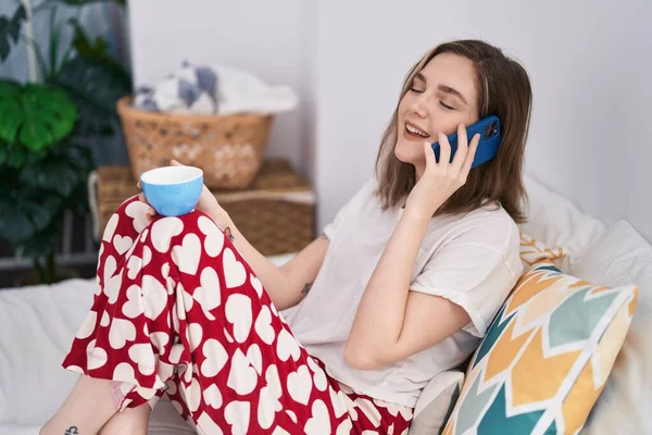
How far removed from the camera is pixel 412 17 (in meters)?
2.20

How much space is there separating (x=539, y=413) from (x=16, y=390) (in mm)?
1003

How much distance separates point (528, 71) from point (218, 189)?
1212 millimetres

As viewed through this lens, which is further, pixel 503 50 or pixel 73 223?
pixel 73 223

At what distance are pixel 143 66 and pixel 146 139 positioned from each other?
452 mm

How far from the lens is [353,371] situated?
1.25 metres

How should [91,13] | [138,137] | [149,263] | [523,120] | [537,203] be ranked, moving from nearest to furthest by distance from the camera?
1. [149,263]
2. [523,120]
3. [537,203]
4. [138,137]
5. [91,13]

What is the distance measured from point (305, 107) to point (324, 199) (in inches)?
17.1

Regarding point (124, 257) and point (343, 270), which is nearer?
point (124, 257)

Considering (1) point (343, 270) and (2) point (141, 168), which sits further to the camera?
(2) point (141, 168)

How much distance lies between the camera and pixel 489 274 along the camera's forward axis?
116 centimetres

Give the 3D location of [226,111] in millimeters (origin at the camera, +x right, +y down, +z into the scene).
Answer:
(-337, -359, 2346)

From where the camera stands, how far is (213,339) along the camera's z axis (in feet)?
3.51

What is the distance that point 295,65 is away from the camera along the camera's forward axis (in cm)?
279

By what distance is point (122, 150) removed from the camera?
3.21 meters

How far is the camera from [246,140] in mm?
2371

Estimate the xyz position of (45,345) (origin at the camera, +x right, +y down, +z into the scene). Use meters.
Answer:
(-0.61, 0.28, 1.51)

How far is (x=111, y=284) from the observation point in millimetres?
1071

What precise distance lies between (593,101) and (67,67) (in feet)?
6.66

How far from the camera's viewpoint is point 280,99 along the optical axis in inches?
95.4

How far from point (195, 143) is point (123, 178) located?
381mm

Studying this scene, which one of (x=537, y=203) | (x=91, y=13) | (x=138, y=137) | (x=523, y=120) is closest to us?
(x=523, y=120)

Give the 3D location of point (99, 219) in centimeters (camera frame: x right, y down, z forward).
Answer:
(-82, 1, 250)
